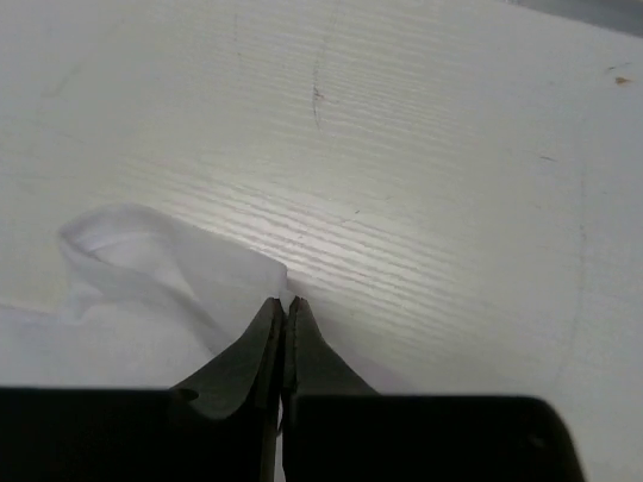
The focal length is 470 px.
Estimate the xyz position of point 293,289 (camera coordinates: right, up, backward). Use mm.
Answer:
(-12, -21, -199)

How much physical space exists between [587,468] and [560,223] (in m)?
0.102

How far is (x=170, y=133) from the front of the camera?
0.686 ft

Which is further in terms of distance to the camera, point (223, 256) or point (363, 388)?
point (223, 256)

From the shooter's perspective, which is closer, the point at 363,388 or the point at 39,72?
the point at 363,388

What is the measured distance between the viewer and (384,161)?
0.207 metres

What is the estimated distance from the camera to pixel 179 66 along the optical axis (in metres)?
0.213

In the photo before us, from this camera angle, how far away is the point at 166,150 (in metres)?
0.208

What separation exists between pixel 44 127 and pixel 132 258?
0.245 ft

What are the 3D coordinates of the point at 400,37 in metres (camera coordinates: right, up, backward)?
(0.036, 0.092, -0.215)

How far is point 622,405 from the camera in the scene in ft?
0.627

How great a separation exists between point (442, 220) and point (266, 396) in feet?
0.481

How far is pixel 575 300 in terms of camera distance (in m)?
0.197

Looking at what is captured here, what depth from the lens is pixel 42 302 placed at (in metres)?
0.199

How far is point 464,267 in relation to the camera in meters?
0.200

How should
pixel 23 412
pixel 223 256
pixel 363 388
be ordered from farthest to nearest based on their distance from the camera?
pixel 223 256, pixel 363 388, pixel 23 412

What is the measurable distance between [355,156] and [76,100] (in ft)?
0.427

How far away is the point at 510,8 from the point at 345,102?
0.284ft

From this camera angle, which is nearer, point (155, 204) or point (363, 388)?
point (363, 388)

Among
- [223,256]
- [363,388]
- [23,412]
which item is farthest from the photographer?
[223,256]

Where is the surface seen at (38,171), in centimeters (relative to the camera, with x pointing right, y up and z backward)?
(-12.8, 3.1, -20.7)

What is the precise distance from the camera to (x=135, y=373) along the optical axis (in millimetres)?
195

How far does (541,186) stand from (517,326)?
0.062 m
